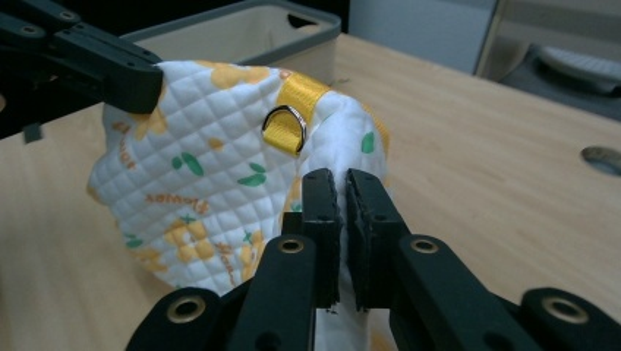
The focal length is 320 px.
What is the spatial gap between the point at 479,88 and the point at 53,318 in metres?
0.535

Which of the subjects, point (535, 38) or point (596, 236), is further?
point (535, 38)

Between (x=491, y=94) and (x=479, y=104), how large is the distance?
0.121ft

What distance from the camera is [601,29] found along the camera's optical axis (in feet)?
3.303

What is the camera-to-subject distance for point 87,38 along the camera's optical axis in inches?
5.00

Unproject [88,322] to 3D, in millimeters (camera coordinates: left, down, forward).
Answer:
(165, 110, 235)

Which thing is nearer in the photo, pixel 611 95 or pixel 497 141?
pixel 497 141

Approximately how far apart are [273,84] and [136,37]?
16.04 inches

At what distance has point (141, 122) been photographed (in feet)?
0.511

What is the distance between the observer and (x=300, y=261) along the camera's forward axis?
60mm

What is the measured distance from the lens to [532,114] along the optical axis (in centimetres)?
39.5

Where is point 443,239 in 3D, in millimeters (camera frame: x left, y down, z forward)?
(-114, 55, 271)

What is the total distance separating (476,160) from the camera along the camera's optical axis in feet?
1.118

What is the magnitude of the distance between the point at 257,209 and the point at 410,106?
1.054ft

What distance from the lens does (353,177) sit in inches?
3.65

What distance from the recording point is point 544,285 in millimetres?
236

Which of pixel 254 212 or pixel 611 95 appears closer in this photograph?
pixel 254 212

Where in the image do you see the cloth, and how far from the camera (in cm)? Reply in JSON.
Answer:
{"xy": [213, 182], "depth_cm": 16.9}
